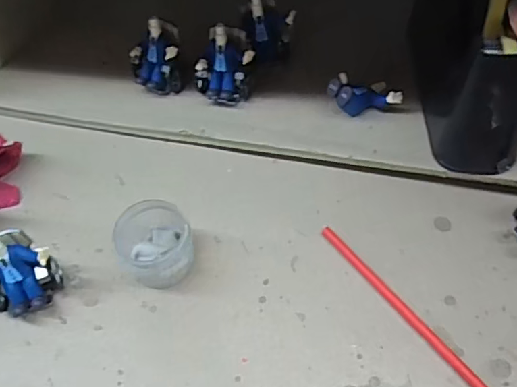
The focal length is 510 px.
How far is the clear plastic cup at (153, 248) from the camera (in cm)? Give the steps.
Edge pixels: (154, 199), (154, 288)
Actual span ~ 6.7 cm
Apparent span = 288 - 199 = 89 px
Depth = focal length * actual span / apparent span = 510 * 6.7 / 89 = 38.4 cm
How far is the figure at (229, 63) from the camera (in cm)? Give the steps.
Edge pixels: (221, 23), (222, 103)
Actual span ~ 6.9 cm
Apparent span = sqrt((222 - 221)**2 + (103 - 23)**2) = 80 px
Depth = focal length * actual span / apparent span = 510 * 6.9 / 80 = 44.0 cm
